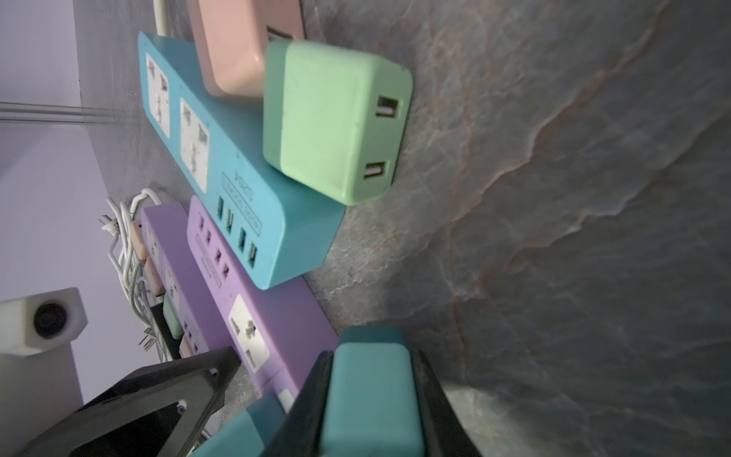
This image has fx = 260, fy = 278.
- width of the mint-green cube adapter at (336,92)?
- 1.9 inches
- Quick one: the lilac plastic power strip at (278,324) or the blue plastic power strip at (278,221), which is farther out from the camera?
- The lilac plastic power strip
